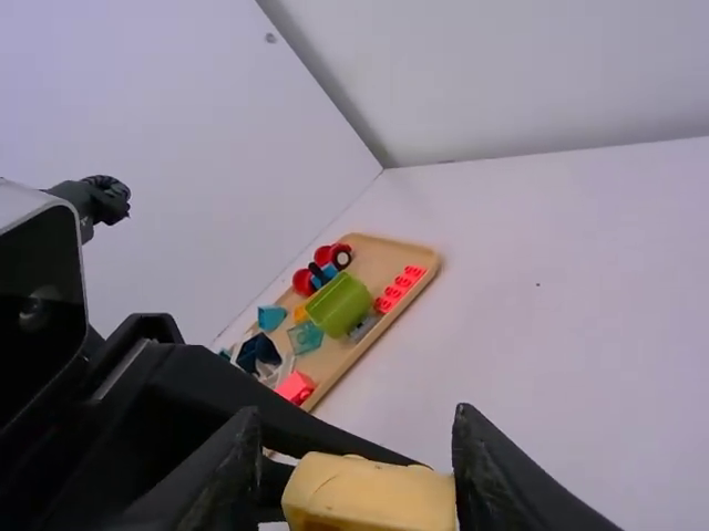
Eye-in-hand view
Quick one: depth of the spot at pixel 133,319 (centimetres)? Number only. 14.2
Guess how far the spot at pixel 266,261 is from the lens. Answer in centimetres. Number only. 76.7
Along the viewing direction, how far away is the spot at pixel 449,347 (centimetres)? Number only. 36.3
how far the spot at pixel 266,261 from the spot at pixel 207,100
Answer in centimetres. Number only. 28.0
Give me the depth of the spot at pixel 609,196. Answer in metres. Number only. 0.372
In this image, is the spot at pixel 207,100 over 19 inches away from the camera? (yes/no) Yes
